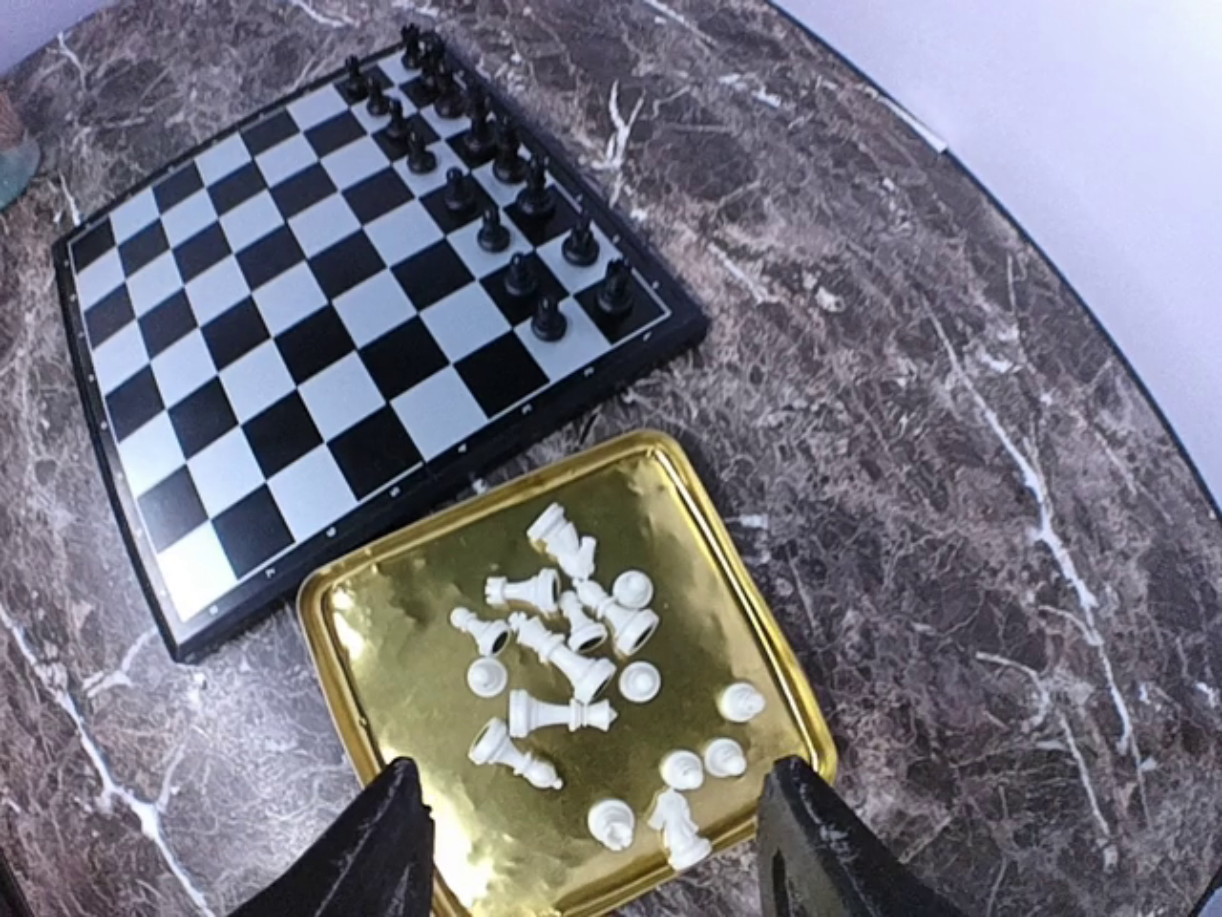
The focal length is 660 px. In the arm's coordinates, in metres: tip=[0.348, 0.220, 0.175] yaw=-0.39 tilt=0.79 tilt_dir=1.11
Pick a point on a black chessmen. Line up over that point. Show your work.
Black chessmen: pixel (493, 237)
Spot straight below the gripper: (567, 728)
Error right in the picture ≈ -0.038 m
Error up in the picture ≈ 0.215 m
Picture right, in the arm's axes = (cos(yaw), sin(yaw)) = (cos(-0.39), sin(-0.39)) = (0.925, -0.380)
Picture up, in the arm's axes = (-sin(yaw), cos(yaw)) = (0.380, 0.925)
Move = error right × picture right + error up × picture up = -0.038 × (0.925, -0.380) + 0.215 × (0.380, 0.925) = (0.047, 0.213) m
Goal = tip + move = (0.348, 0.220) + (0.047, 0.213) = (0.395, 0.433) m
Length of the move = √(0.047² + 0.213²) = 0.218 m
Lined up to begin with (within 0.02 m)? 0.218 ≥ 0.02, so no
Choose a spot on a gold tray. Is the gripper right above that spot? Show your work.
Gold tray: pixel (516, 854)
Spot straight below the gripper: (567, 728)
Error right in the picture ≈ -0.020 m
Error up in the picture ≈ -0.055 m
Picture right, in the arm's axes = (cos(yaw), sin(yaw)) = (cos(-0.39), sin(-0.39)) = (0.925, -0.380)
Picture up, in the arm's axes = (-sin(yaw), cos(yaw)) = (0.380, 0.925)
Move = error right × picture right + error up × picture up = -0.020 × (0.925, -0.380) + (-0.055) × (0.380, 0.925) = (-0.039, -0.043) m
Goal = tip + move = (0.348, 0.220) + (-0.039, -0.043) = (0.309, 0.177) m
Length of the move = √((-0.039)² + (-0.043)²) = 0.058 m
Lined up (within 0.02 m)? 0.058 ≥ 0.02, so no
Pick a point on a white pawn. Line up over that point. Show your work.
White pawn: pixel (493, 746)
Spot straight below the gripper: (567, 728)
Error right in the picture ≈ -0.027 m
Error up in the picture ≈ -0.007 m
Picture right, in the arm's axes = (cos(yaw), sin(yaw)) = (cos(-0.39), sin(-0.39)) = (0.925, -0.380)
Picture up, in the arm's axes = (-sin(yaw), cos(yaw)) = (0.380, 0.925)
Move = error right × picture right + error up × picture up = -0.027 × (0.925, -0.380) + (-0.007) × (0.380, 0.925) = (-0.028, 0.004) m
Goal = tip + move = (0.348, 0.220) + (-0.028, 0.004) = (0.320, 0.224) m
Length of the move = √((-0.028)² + 0.004²) = 0.028 m
Lined up to begin with (within 0.02 m)? 0.028 ≥ 0.02, so no
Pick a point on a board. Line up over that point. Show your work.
Board: pixel (308, 354)
Spot straight below the gripper: (567, 728)
Error right in the picture ≈ -0.120 m
Error up in the picture ≈ 0.155 m
Picture right, in the arm's axes = (cos(yaw), sin(yaw)) = (cos(-0.39), sin(-0.39)) = (0.925, -0.380)
Picture up, in the arm's axes = (-sin(yaw), cos(yaw)) = (0.380, 0.925)
Move = error right × picture right + error up × picture up = -0.120 × (0.925, -0.380) + 0.155 × (0.380, 0.925) = (-0.052, 0.189) m
Goal = tip + move = (0.348, 0.220) + (-0.052, 0.189) = (0.296, 0.409) m
Length of the move = √((-0.052)² + 0.189²) = 0.196 m
Lined up to begin with (within 0.02 m)? 0.196 ≥ 0.02, so no
